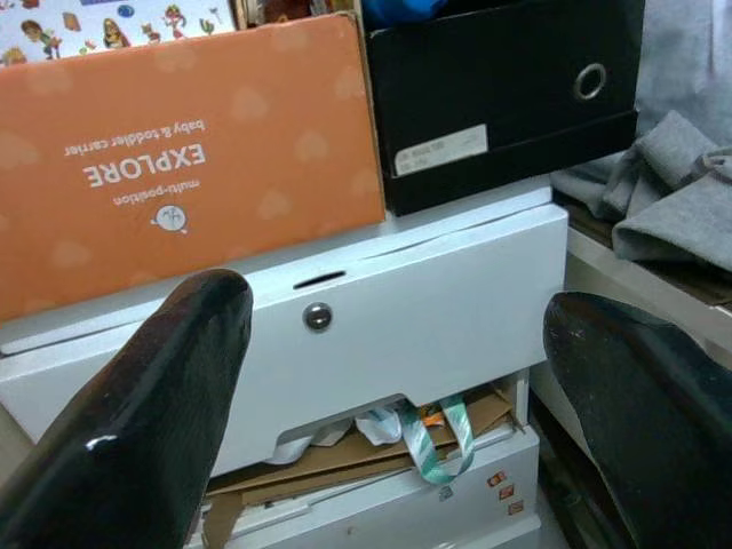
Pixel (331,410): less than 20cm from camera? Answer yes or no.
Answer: no
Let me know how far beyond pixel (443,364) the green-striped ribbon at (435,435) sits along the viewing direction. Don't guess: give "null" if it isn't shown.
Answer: 7.4cm
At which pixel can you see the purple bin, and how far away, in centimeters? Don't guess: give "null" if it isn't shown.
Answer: null
